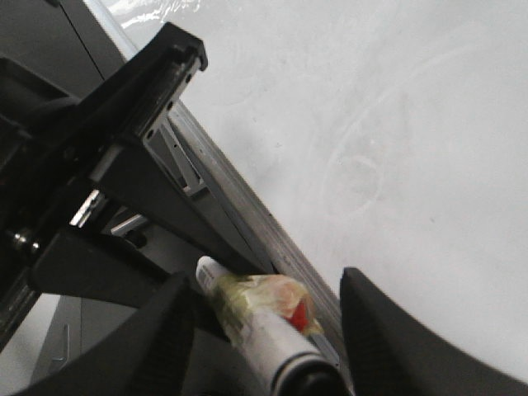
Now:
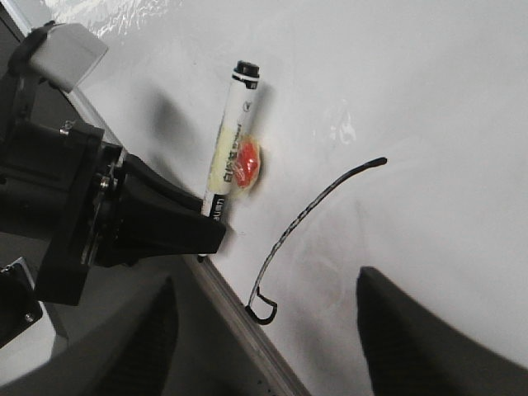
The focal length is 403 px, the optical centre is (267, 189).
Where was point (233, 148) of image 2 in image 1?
moved
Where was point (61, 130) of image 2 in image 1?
moved
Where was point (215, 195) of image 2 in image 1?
moved
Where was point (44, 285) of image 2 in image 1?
moved
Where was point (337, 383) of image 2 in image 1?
hidden
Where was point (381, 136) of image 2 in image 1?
[435, 26]
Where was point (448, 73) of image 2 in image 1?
out of view
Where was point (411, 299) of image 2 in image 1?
on the gripper
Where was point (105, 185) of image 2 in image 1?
moved
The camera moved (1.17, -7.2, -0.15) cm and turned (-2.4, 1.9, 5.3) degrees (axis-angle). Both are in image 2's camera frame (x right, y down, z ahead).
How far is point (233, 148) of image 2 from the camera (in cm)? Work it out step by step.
Match in image 1: it moved, so can't triangulate
Depth ≈ 25.4 cm
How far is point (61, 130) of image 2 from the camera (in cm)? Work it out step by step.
Match in image 1: it moved, so can't triangulate
Depth ≈ 21.8 cm
